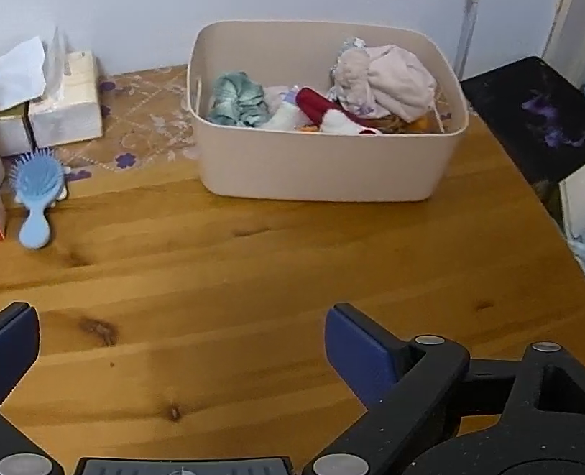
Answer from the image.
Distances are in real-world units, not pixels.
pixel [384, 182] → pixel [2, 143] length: 0.431 m.
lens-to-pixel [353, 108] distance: 0.579 m.
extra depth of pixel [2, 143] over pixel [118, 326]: 0.086 m.
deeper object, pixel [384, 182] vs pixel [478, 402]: Pixel [384, 182].
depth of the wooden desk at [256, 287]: 0.507 m.
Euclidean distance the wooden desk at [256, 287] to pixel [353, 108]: 0.225 m.
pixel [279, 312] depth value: 0.494 m.
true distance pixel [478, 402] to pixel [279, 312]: 0.401 m.
